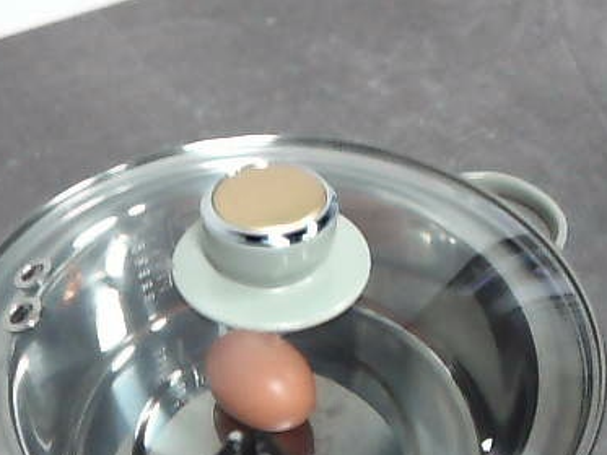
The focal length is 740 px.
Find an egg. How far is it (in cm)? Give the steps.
Position in the image: (262, 382)
Edge pixels: (209, 381), (314, 381)
Size in the image = 314 - 209 = 105 px
Physical size ≈ 4.2 cm
Depth = focal length * physical size / size in the image = 740 * 4.2 / 105 = 29.6 cm
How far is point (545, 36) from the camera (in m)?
0.65
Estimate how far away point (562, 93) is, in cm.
59.5
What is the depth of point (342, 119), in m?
0.59
